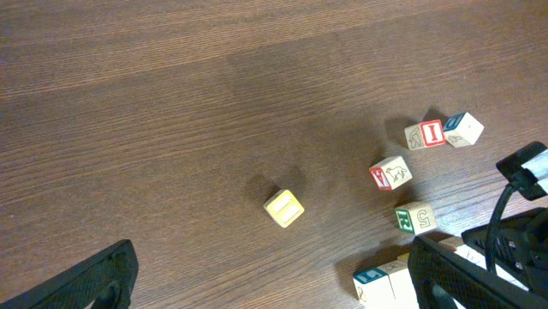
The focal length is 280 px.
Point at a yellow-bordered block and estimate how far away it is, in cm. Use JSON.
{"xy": [284, 209], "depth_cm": 29.2}
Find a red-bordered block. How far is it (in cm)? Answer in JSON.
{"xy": [431, 127], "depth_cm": 33.4}
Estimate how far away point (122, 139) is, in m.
0.30
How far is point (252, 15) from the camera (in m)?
0.35
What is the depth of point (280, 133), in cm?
33.4
